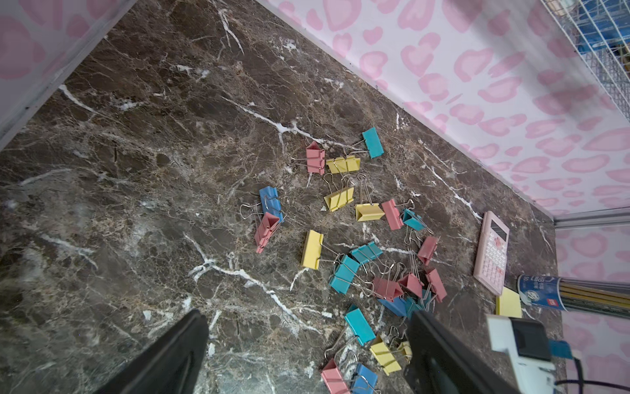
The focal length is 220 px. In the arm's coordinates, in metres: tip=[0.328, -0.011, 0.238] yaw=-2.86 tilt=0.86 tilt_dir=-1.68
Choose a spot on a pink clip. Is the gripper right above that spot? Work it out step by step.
Pink clip: at (270, 223)
Where the gripper would land: (238, 287)
Error right in the image ≈ 0.027 m
Error up in the image ≈ 0.073 m
Image right, in the arm's axes = (cos(yaw), sin(yaw)) = (cos(-2.86), sin(-2.86)) = (-0.961, -0.278)
Image up, in the arm's axes = (-sin(yaw), cos(yaw)) = (0.278, -0.961)
Move = error right × image right + error up × image up = 0.027 × (-0.961, -0.278) + 0.073 × (0.278, -0.961) = (-0.006, -0.078) m
Target = tip + move = (0.328, -0.011) + (-0.006, -0.078) = (0.322, -0.089) m
Length of the move = √((-0.006)² + (-0.078)²) = 0.078 m
Lined up (within 0.02 m)? 0.078 ≥ 0.02, so no
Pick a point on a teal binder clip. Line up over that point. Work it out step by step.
Teal binder clip: at (355, 317)
Where the gripper would land: (238, 287)
Error right in the image ≈ 0.176 m
Error up in the image ≈ -0.046 m
Image right, in the arm's axes = (cos(yaw), sin(yaw)) = (cos(-2.86), sin(-2.86)) = (-0.961, -0.278)
Image up, in the arm's axes = (-sin(yaw), cos(yaw)) = (0.278, -0.961)
Move = error right × image right + error up × image up = 0.176 × (-0.961, -0.278) + (-0.046) × (0.278, -0.961) = (-0.182, -0.005) m
Target = tip + move = (0.328, -0.011) + (-0.182, -0.005) = (0.146, -0.016) m
Length of the move = √((-0.182)² + (-0.005)²) = 0.182 m
Lined up before the move (within 0.02 m)? 0.182 ≥ 0.02, so no
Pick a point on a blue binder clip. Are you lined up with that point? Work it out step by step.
Blue binder clip: at (366, 252)
Where the gripper would land: (238, 287)
Error right in the image ≈ 0.202 m
Error up in the image ≈ 0.046 m
Image right, in the arm's axes = (cos(yaw), sin(yaw)) = (cos(-2.86), sin(-2.86)) = (-0.961, -0.278)
Image up, in the arm's axes = (-sin(yaw), cos(yaw)) = (0.278, -0.961)
Move = error right × image right + error up × image up = 0.202 × (-0.961, -0.278) + 0.046 × (0.278, -0.961) = (-0.181, -0.100) m
Target = tip + move = (0.328, -0.011) + (-0.181, -0.100) = (0.147, -0.111) m
Length of the move = √((-0.181)² + (-0.100)²) = 0.207 m
Lined up (within 0.02 m)? 0.207 ≥ 0.02, so no
